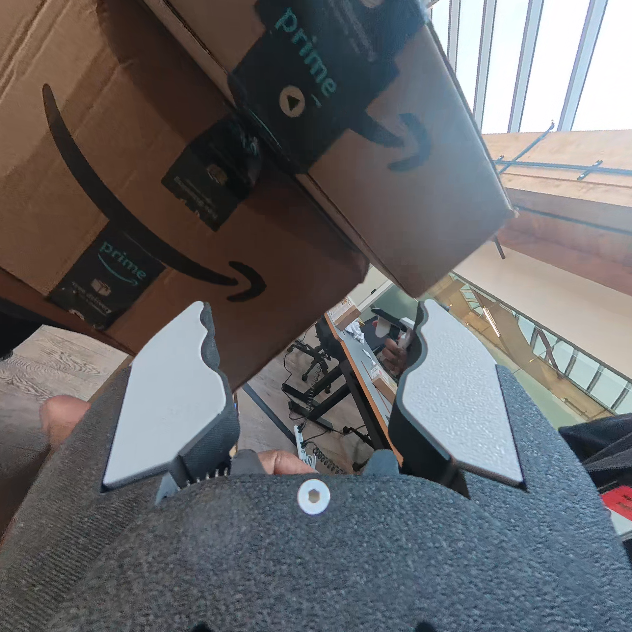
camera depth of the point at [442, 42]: 449 cm
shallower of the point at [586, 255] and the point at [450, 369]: The point at [450, 369]
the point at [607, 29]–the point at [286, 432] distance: 506 cm
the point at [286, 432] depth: 195 cm
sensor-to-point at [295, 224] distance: 31 cm
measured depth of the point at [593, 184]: 257 cm
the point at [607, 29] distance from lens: 274 cm
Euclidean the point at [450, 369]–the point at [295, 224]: 27 cm
